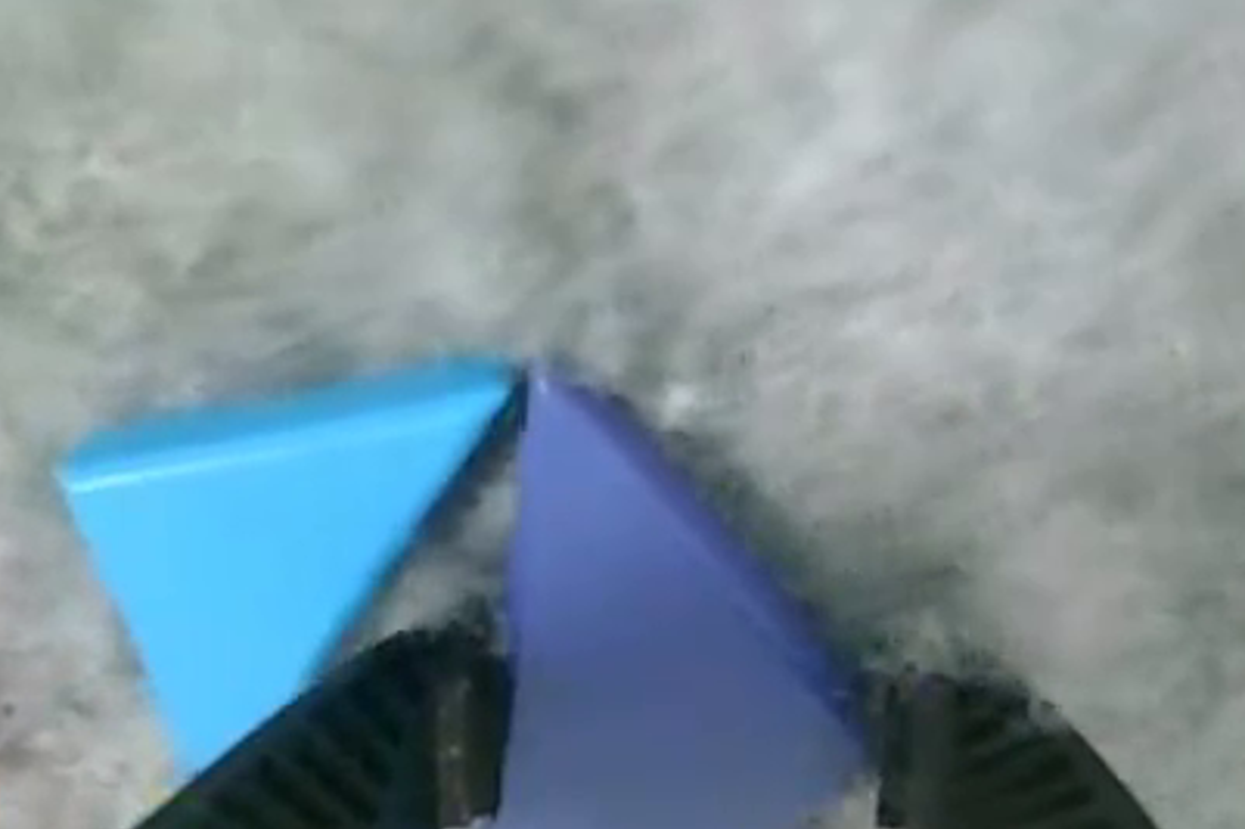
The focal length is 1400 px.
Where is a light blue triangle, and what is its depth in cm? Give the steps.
Pixel: (271, 535)
Endpoints: (119, 612), (473, 462)
Size in the image = √((473 - 119)² + (612 - 462)²) = 384 px
Physical size ≈ 3.1 cm
Depth = focal length × physical size / size in the image = 1400 × 3.1 / 384 = 11.3 cm
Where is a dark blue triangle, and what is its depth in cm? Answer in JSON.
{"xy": [644, 681], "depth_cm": 11.2}
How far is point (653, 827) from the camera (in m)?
0.12
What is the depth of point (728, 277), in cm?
10.4
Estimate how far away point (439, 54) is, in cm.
9.6
